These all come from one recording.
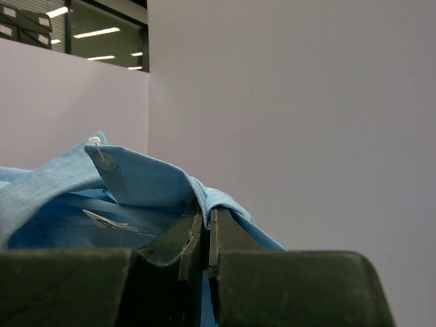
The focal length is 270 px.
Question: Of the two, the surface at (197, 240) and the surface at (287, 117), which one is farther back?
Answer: The surface at (287, 117)

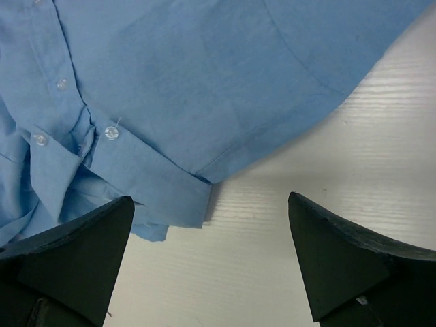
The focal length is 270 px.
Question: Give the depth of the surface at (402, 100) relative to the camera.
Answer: 183 mm

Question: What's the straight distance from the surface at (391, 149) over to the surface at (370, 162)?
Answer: 16 mm

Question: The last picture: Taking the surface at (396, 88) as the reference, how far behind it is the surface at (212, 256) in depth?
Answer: 77 mm

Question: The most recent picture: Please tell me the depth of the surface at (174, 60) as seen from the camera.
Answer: 230 mm

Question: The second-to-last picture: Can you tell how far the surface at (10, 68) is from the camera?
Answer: 772 mm

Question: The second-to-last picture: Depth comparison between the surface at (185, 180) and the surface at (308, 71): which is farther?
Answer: The surface at (308, 71)

